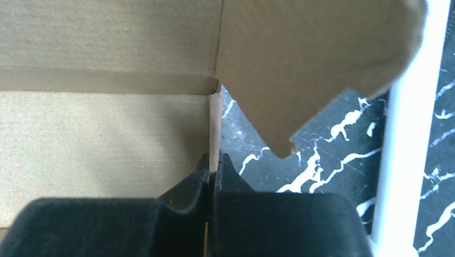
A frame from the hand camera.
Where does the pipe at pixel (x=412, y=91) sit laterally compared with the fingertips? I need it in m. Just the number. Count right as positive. 0.137
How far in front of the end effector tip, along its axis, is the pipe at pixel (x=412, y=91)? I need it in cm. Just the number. 4.0
